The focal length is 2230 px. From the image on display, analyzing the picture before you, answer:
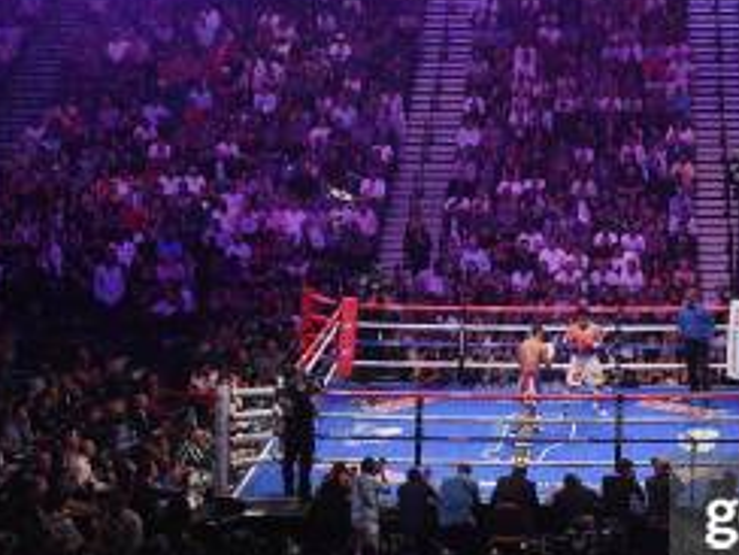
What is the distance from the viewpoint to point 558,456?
65.7 ft

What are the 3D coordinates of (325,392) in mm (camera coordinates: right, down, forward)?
(-425, 1119, 21730)

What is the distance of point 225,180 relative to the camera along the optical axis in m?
30.0

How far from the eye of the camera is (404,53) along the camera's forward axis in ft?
109

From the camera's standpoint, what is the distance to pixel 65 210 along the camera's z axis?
28702 millimetres

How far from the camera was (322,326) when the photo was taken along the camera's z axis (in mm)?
24631

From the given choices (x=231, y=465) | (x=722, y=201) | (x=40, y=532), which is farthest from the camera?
(x=722, y=201)

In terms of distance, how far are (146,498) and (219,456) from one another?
80.6 inches

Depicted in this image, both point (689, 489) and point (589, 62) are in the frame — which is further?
point (589, 62)

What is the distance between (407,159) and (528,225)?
2.83 m

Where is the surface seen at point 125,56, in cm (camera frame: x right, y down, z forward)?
(-357, -324, 3315)

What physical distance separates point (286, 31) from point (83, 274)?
23.8 ft

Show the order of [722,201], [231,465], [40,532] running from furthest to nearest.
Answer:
[722,201] → [231,465] → [40,532]

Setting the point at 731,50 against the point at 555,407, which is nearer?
the point at 555,407

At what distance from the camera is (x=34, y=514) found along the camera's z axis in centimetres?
1609

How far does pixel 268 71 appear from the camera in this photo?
106 ft

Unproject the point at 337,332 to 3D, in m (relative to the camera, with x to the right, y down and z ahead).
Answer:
(-0.33, 0.58, 23.63)

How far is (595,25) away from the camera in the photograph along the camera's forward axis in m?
32.9

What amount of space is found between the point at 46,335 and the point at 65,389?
529 centimetres

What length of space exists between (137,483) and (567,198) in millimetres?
13335

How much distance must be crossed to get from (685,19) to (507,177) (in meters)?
4.92

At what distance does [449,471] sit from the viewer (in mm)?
19472

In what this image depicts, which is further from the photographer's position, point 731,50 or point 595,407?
point 731,50
